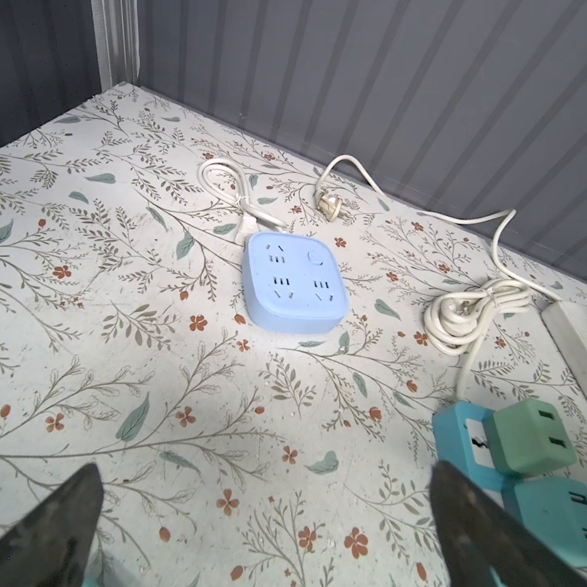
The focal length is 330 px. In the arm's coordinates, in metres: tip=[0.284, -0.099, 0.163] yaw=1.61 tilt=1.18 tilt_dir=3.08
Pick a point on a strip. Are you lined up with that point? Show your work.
Strip: at (456, 427)
Going straight down, the gripper lands at: (202, 544)
Error right in the picture ~ 0.195 m
Error up in the picture ~ 0.073 m
Picture right, in the arm's axes = (cos(yaw), sin(yaw)) = (cos(1.61), sin(1.61)) = (-0.039, 0.999)
Picture up, in the arm's axes = (-sin(yaw), cos(yaw)) = (-0.999, -0.039)
Move = error right * picture right + error up * picture up = 0.195 * (-0.039, 0.999) + 0.073 * (-0.999, -0.039) = (-0.081, 0.192) m
Target = tip + move = (0.284, -0.099) + (-0.081, 0.192) = (0.203, 0.093) m
Distance to move = sqrt((-0.081)**2 + 0.192**2) = 0.208 m
Lined up (within 0.02 m)? 0.208 >= 0.02, so no
